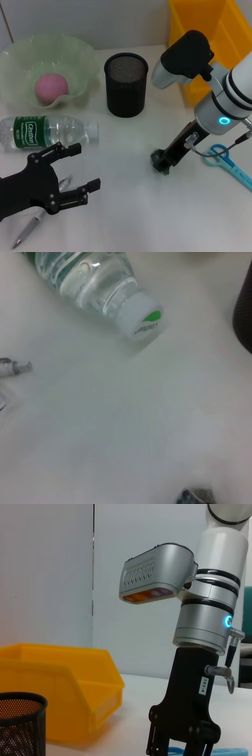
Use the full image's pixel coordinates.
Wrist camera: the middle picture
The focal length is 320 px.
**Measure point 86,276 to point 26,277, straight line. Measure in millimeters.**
Looks like 93 mm.

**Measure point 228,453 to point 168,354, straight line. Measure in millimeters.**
Looks like 83 mm.

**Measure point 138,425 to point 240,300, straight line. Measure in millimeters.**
Looks like 113 mm.

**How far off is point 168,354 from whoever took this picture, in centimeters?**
Looks like 24.5 cm.

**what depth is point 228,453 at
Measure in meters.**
It's about 0.214 m away.

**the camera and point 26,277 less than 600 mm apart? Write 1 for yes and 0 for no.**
1

